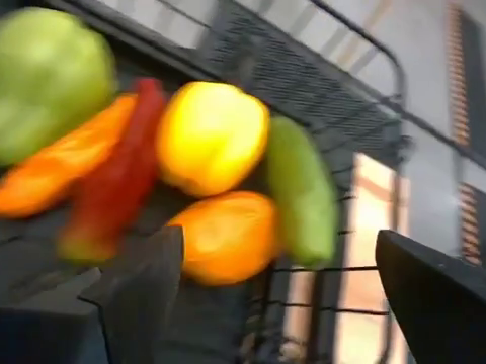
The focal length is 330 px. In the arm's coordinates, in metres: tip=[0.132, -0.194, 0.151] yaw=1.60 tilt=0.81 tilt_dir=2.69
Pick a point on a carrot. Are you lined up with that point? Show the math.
Carrot: pixel (55, 166)
Where the gripper would land if lowered straight down: (190, 267)
Error right in the image ≈ -0.085 m
Error up in the image ≈ 0.058 m
Image right, in the arm's axes = (cos(yaw), sin(yaw)) = (cos(1.60), sin(1.60)) = (-0.029, 1.000)
Image up, in the arm's axes = (-sin(yaw), cos(yaw)) = (-1.000, -0.029)
Move = error right × image right + error up × image up = -0.085 × (-0.029, 1.000) + 0.058 × (-1.000, -0.029) = (-0.056, -0.087) m
New position = tip + move = (0.132, -0.194) + (-0.056, -0.087) = (0.076, -0.281) m
Distance to move = √((-0.056)² + (-0.087)²) = 0.103 m
Lined up (within 0.02 m)? 0.103 ≥ 0.02, so no
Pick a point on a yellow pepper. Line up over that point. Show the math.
Yellow pepper: pixel (211, 137)
Where the gripper would land if lowered straight down: (190, 267)
Error right in the image ≈ 0.002 m
Error up in the image ≈ 0.082 m
Image right, in the arm's axes = (cos(yaw), sin(yaw)) = (cos(1.60), sin(1.60)) = (-0.029, 1.000)
Image up, in the arm's axes = (-sin(yaw), cos(yaw)) = (-1.000, -0.029)
Move = error right × image right + error up × image up = 0.002 × (-0.029, 1.000) + 0.082 × (-1.000, -0.029) = (-0.082, 0.000) m
New position = tip + move = (0.132, -0.194) + (-0.082, 0.000) = (0.050, -0.194) m
Distance to move = √((-0.082)² + 0.000²) = 0.082 m
Lined up to begin with (within 0.02 m)? 0.082 ≥ 0.02, so no
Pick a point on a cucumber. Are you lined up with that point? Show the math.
Cucumber: pixel (302, 197)
Where the gripper would land if lowered straight down: (190, 267)
Error right in the image ≈ 0.060 m
Error up in the image ≈ 0.043 m
Image right, in the arm's axes = (cos(yaw), sin(yaw)) = (cos(1.60), sin(1.60)) = (-0.029, 1.000)
Image up, in the arm's axes = (-sin(yaw), cos(yaw)) = (-1.000, -0.029)
Move = error right × image right + error up × image up = 0.060 × (-0.029, 1.000) + 0.043 × (-1.000, -0.029) = (-0.045, 0.059) m
New position = tip + move = (0.132, -0.194) + (-0.045, 0.059) = (0.087, -0.135) m
Distance to move = √((-0.045)² + 0.059²) = 0.074 m
Lined up (within 0.02 m)? 0.074 ≥ 0.02, so no
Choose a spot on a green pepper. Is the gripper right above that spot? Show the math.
Green pepper: pixel (33, 82)
Where the gripper would land if lowered straight down: (190, 267)
Error right in the image ≈ -0.102 m
Error up in the image ≈ 0.099 m
Image right, in the arm's axes = (cos(yaw), sin(yaw)) = (cos(1.60), sin(1.60)) = (-0.029, 1.000)
Image up, in the arm's axes = (-sin(yaw), cos(yaw)) = (-1.000, -0.029)
Move = error right × image right + error up × image up = -0.102 × (-0.029, 1.000) + 0.099 × (-1.000, -0.029) = (-0.096, -0.105) m
New position = tip + move = (0.132, -0.194) + (-0.096, -0.105) = (0.036, -0.299) m
Distance to move = √((-0.096)² + (-0.105)²) = 0.142 m
Lined up (within 0.02 m)? 0.142 ≥ 0.02, so no
